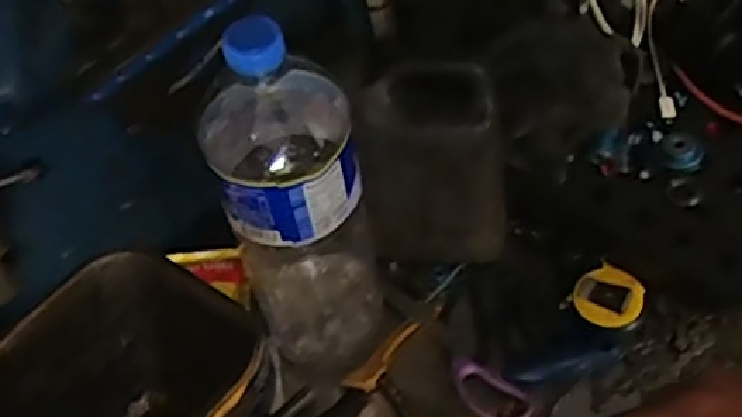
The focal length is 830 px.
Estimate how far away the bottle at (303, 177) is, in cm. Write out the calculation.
Endpoints: (235, 20), (360, 365)
Physical size: about 23.9 cm
Size in the image = sqrt((360 - 235)^2 + (365 - 20)^2) = 367 px
Distance = focal length * physical size / size in the image = 830 * 23.9 / 367 = 54.1 cm
